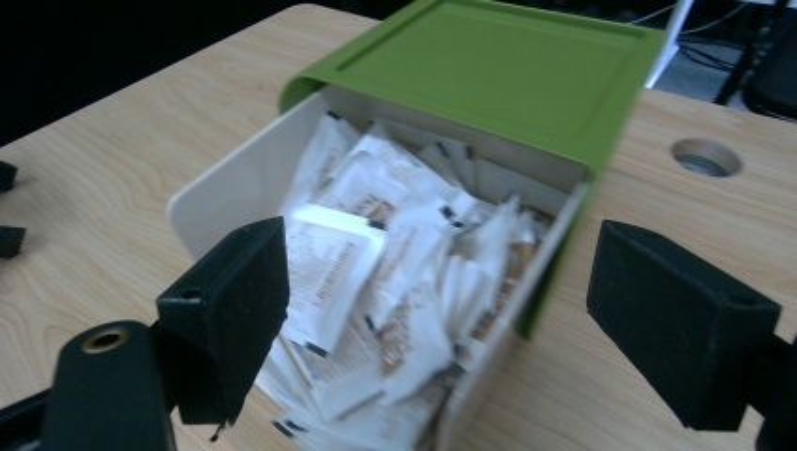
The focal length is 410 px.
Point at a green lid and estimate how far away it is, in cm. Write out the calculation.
Pixel: (527, 72)
Edges: (345, 45), (633, 102)
Apparent span = √((633 - 345)² + (102 - 45)²) = 294 px
Physical span ≈ 14.0 cm
Distance from the camera = focal length × physical span / apparent span = 410 × 14.0 / 294 = 19.5 cm
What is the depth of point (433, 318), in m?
0.158
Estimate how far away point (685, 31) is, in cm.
164.1
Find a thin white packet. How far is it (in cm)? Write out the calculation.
Pixel: (333, 239)
Edges: (286, 336), (345, 214)
Apparent span = √((345 - 286)² + (336 - 214)²) = 136 px
Physical span ≈ 6.4 cm
Distance from the camera = focal length × physical span / apparent span = 410 × 6.4 / 136 = 19.3 cm
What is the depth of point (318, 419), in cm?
16.3
